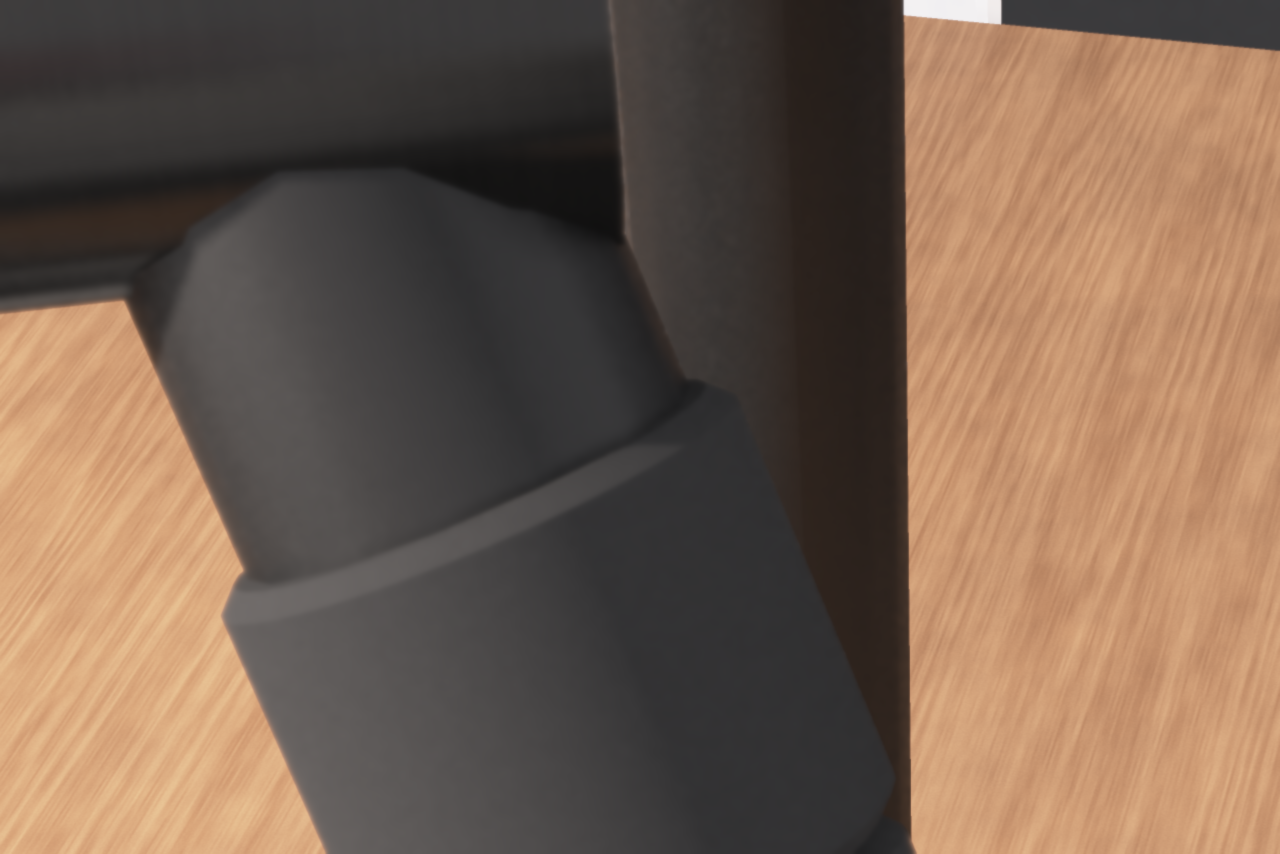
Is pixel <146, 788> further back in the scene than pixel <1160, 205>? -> no
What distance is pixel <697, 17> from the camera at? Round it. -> Somewhere near 0.7m.
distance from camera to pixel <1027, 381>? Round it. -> I'd say 1.4m.
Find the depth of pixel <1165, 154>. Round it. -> 1.6m from the camera.
